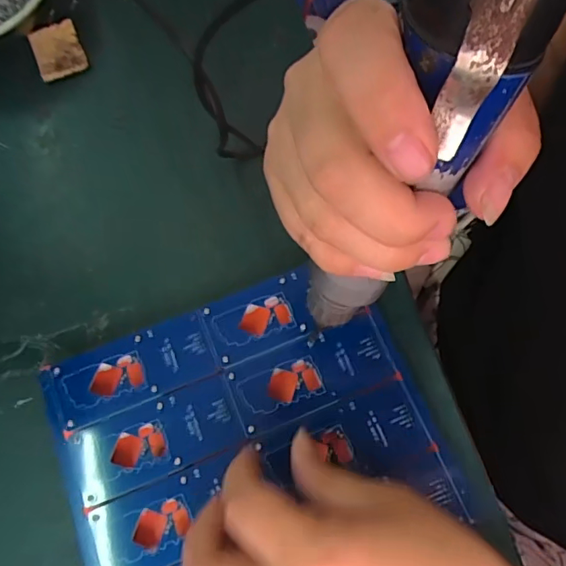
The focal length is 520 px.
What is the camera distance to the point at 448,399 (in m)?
0.29

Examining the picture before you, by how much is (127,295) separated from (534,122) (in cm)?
25.1

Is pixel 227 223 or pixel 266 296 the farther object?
pixel 227 223

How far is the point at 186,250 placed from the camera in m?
0.33

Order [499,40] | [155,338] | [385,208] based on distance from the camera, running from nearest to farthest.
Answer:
[499,40] → [385,208] → [155,338]

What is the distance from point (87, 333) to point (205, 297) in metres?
0.07

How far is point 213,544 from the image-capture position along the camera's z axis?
213 mm

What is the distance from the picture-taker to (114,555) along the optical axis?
26.2 cm

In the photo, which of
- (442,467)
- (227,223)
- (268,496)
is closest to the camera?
(268,496)

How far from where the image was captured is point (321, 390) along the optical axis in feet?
0.93

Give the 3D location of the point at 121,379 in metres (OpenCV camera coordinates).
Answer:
(-0.090, 0.054, 0.291)

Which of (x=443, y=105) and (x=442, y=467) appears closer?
(x=443, y=105)

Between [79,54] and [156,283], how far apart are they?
0.625ft

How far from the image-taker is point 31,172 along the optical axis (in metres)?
0.37

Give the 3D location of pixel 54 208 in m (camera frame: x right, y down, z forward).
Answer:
(-0.155, -0.051, 0.355)

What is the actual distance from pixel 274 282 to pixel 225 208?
0.214ft

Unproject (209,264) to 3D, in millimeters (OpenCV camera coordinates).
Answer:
(-46, -12, 329)

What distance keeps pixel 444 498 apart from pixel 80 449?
19.1cm

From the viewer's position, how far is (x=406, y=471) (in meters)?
0.27

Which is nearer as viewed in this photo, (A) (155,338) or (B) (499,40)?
(B) (499,40)

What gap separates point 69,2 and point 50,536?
378 millimetres

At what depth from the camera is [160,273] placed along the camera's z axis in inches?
13.07

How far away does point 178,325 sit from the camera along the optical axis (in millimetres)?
301
